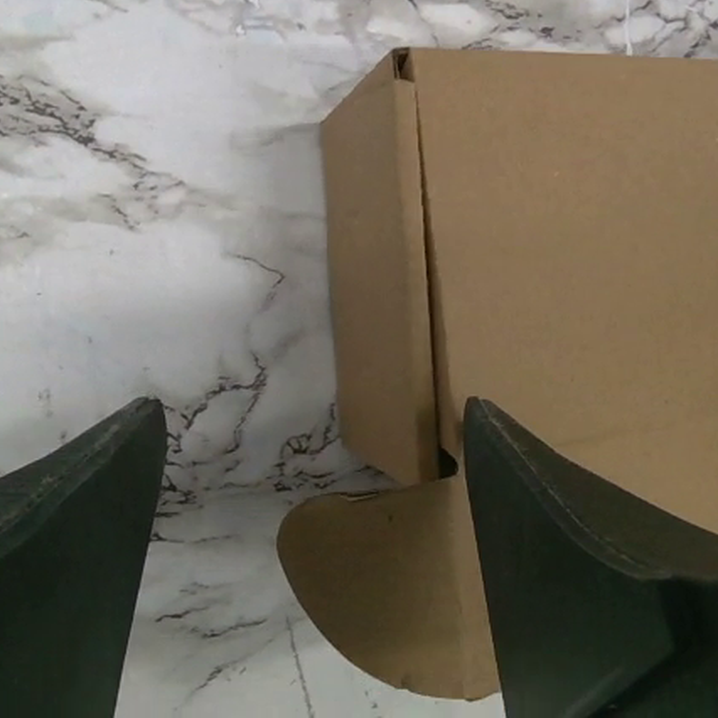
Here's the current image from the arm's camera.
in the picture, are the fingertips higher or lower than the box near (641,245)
Lower.
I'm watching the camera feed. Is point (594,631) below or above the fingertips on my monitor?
Below.
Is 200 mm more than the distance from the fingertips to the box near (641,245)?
Yep.
